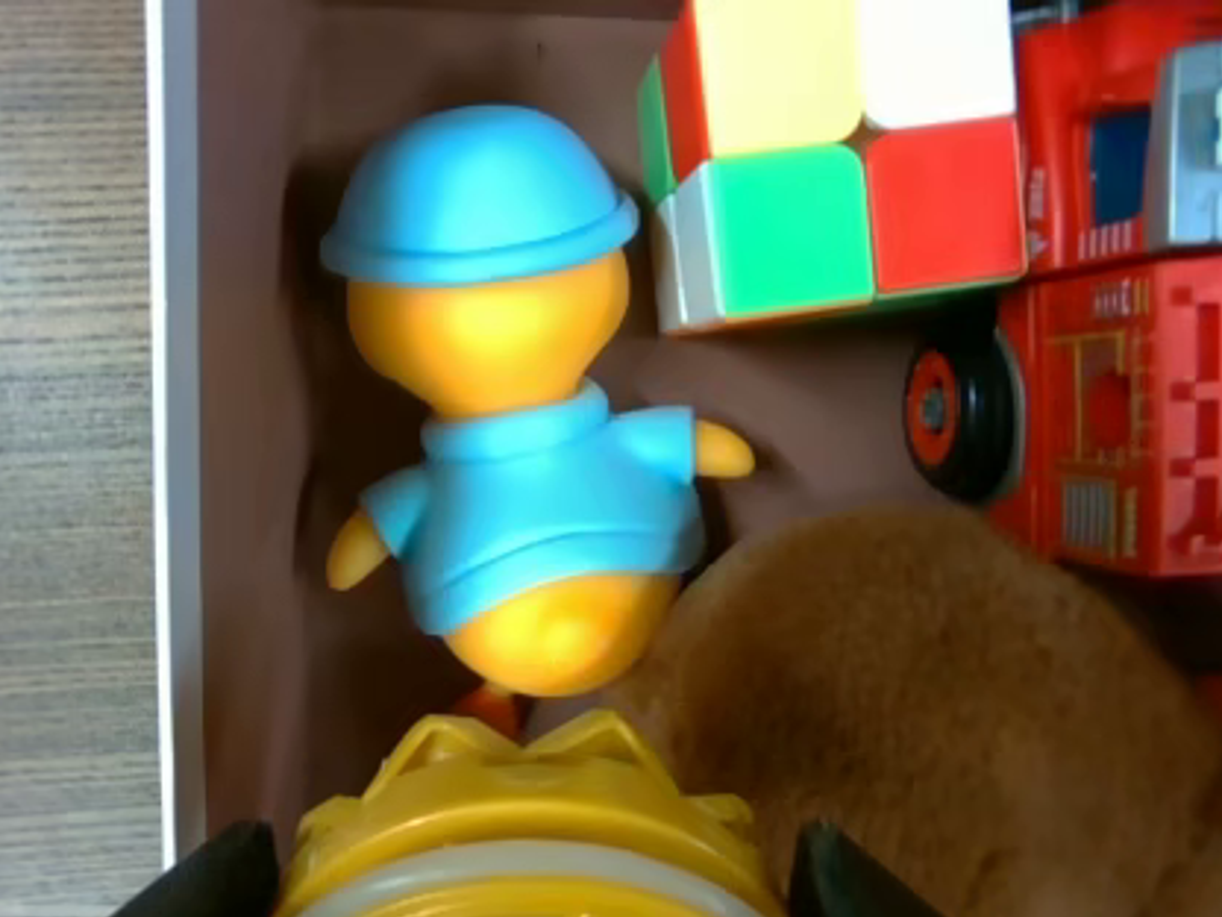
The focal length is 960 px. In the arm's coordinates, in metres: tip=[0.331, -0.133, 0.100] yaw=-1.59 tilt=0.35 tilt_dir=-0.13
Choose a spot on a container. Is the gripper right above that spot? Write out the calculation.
Container: at (306, 674)
Where the gripper would land: (531, 868)
Error right in the picture ≈ -0.045 m
Error up in the picture ≈ -0.009 m, after correcting for the viewing angle (in raw pixels, the point is above the landing spot)
Picture right, in the arm's axes = (cos(yaw), sin(yaw)) = (cos(-1.59), sin(-1.59)) = (-0.019, -1.000)
Picture up, in the arm's axes = (-sin(yaw), cos(yaw)) = (1.000, -0.019)
Move = error right * picture right + error up * picture up = -0.045 * (-0.019, -1.000) + (-0.009) * (1.000, -0.019) = (-0.008, 0.045) m
Target = tip + move = (0.331, -0.133) + (-0.008, 0.045) = (0.323, -0.088) m
Length of the move = sqrt((-0.008)^2 + 0.045^2) = 0.046 m
Lined up (within 0.02 m)? 0.046 >= 0.02, so no
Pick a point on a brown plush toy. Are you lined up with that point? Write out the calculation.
Brown plush toy: at (894, 686)
Where the gripper would land: (531, 868)
Error right in the picture ≈ 0.055 m
Error up in the picture ≈ 0.006 m
Picture right, in the arm's axes = (cos(yaw), sin(yaw)) = (cos(-1.59), sin(-1.59)) = (-0.019, -1.000)
Picture up, in the arm's axes = (-sin(yaw), cos(yaw)) = (1.000, -0.019)
Move = error right * picture right + error up * picture up = 0.055 * (-0.019, -1.000) + 0.006 * (1.000, -0.019) = (0.005, -0.055) m
Target = tip + move = (0.331, -0.133) + (0.005, -0.055) = (0.336, -0.188) m
Length of the move = sqrt(0.005^2 + (-0.055)^2) = 0.055 m
Lined up (within 0.02 m)? 0.055 >= 0.02, so no
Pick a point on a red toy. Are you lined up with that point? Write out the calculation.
Red toy: at (1179, 415)
Where the gripper would land: (531, 868)
Error right in the picture ≈ 0.094 m
Error up in the picture ≈ 0.047 m
Picture right, in the arm's axes = (cos(yaw), sin(yaw)) = (cos(-1.59), sin(-1.59)) = (-0.019, -1.000)
Picture up, in the arm's axes = (-sin(yaw), cos(yaw)) = (1.000, -0.019)
Move = error right * picture right + error up * picture up = 0.094 * (-0.019, -1.000) + 0.047 * (1.000, -0.019) = (0.045, -0.095) m
Target = tip + move = (0.331, -0.133) + (0.045, -0.095) = (0.376, -0.228) m
Length of the move = sqrt(0.045^2 + (-0.095)^2) = 0.105 m
Lined up (within 0.02 m)? 0.105 >= 0.02, so no
